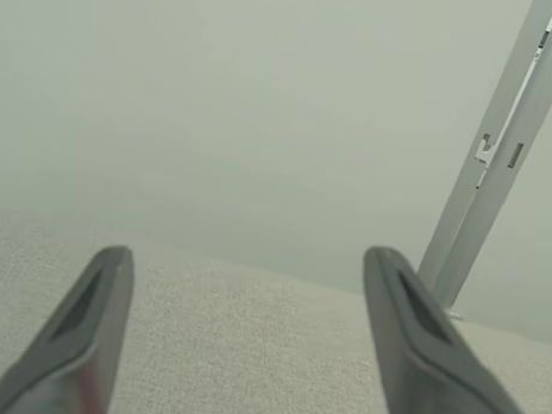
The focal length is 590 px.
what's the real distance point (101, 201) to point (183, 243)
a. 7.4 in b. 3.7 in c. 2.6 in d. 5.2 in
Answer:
d
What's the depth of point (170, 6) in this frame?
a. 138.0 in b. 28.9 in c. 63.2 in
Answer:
b
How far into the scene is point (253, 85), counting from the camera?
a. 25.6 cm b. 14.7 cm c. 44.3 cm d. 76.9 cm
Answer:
d
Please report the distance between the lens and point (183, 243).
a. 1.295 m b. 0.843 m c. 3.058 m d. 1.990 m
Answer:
b
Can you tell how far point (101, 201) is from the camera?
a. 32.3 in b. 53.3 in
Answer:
a
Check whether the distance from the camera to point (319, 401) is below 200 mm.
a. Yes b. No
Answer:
b
